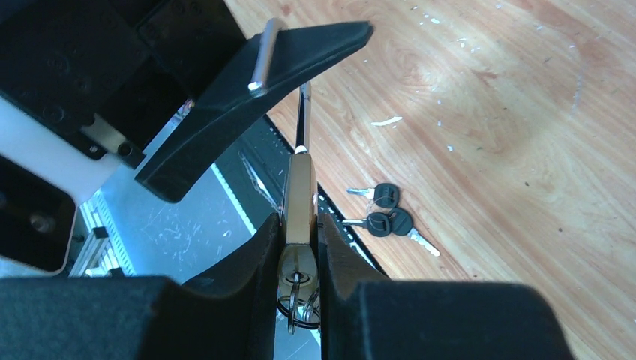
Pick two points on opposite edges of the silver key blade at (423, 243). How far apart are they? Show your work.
Actual size ≈ 3.6 cm
Endpoints: (409, 231), (437, 256)
Size in pixels = √((437 − 409)² + (256 − 231)²) = 38 px
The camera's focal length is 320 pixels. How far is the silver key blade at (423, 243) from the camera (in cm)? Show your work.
Distance from the camera = focal length × actual size ÷ size in pixels = 320 × 3.6 ÷ 38 = 30.3 cm
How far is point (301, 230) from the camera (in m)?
0.114
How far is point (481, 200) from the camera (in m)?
0.295
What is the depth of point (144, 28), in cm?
13.5
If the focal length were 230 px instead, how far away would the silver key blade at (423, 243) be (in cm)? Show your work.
Distance from the camera = focal length × actual size ÷ size in pixels = 230 × 3.6 ÷ 38 = 21.8 cm
